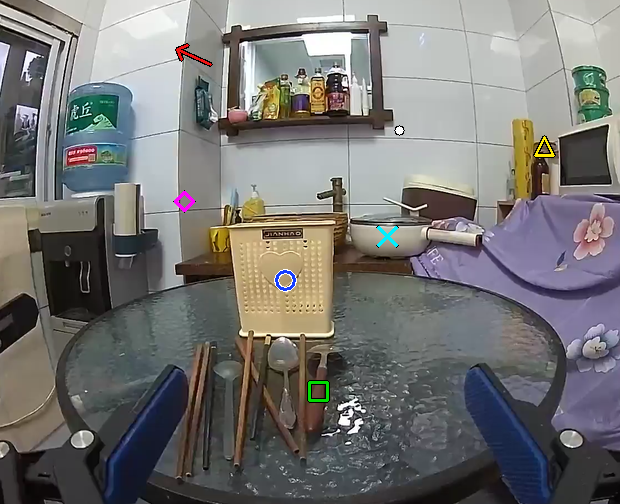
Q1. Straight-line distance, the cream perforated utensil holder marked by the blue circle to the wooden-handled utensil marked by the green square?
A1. The cream perforated utensil holder marked by the blue circle and the wooden-handled utensil marked by the green square are 185 mm apart.

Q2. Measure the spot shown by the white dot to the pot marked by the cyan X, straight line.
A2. The distance from the spot shown by the white dot to the pot marked by the cyan X is 642 mm.

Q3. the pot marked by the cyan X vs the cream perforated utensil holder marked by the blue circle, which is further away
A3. In terms of distance to the camera, between the pot marked by the cyan X and the cream perforated utensil holder marked by the blue circle the larger belongs to the pot.

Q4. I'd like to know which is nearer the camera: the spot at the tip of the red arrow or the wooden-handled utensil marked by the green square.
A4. Of the spot at the tip of the red arrow and the wooden-handled utensil marked by the green square, the one in front from the camera's view is the wooden-handled utensil marked by the green square.

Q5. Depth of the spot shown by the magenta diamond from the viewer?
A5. The spot shown by the magenta diamond sits 1211 mm from the camera.

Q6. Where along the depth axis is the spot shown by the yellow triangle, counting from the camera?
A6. The range from the camera to the spot shown by the yellow triangle is 1108 mm.

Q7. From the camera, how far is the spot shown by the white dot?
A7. The spot shown by the white dot appears at a camera distance of 1425 mm.

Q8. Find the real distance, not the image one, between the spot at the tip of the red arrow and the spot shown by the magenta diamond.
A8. Measured in 3D, the distance from the spot at the tip of the red arrow to the spot shown by the magenta diamond is 612 mm.

